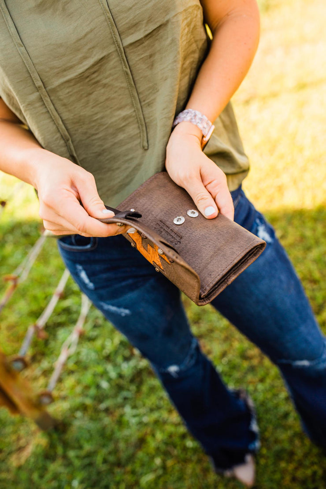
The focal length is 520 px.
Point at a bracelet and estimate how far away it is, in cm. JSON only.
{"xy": [197, 121], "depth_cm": 72.8}
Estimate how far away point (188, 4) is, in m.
0.679
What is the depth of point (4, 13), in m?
0.656
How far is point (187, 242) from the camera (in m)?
0.680
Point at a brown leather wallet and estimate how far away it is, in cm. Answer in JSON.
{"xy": [186, 239], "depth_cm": 68.2}
